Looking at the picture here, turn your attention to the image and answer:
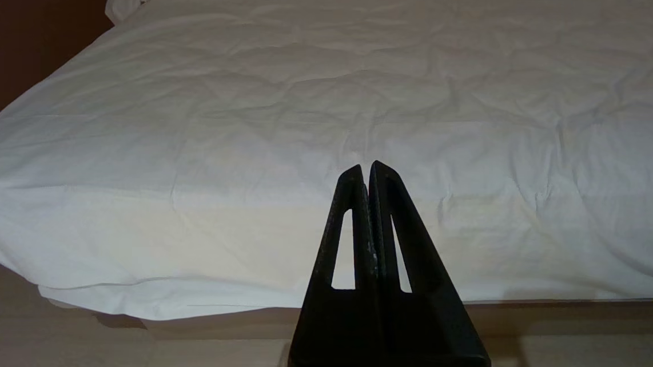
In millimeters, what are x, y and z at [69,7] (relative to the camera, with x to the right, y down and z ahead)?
(-924, -632, 1360)

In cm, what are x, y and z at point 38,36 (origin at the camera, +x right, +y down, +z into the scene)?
(-97.4, -49.6, 128.1)

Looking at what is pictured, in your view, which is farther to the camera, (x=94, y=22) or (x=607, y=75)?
(x=94, y=22)

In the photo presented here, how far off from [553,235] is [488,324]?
0.457 meters

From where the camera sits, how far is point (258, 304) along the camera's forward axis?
64.0 cm

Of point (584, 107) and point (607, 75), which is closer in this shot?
point (584, 107)

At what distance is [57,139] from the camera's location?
1.886ft

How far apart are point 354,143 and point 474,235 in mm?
220

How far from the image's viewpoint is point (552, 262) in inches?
21.80

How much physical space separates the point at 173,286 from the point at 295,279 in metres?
0.215

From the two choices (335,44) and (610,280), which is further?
(335,44)

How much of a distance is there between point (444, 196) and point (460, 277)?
0.165 meters

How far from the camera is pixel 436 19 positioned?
93.2 cm

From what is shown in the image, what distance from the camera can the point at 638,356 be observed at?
81.4 cm

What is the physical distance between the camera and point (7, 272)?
110.1cm

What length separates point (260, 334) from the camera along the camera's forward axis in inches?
35.93

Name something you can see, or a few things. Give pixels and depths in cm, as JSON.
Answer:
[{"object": "bed", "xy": [253, 124], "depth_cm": 58.5}]

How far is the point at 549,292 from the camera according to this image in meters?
0.592
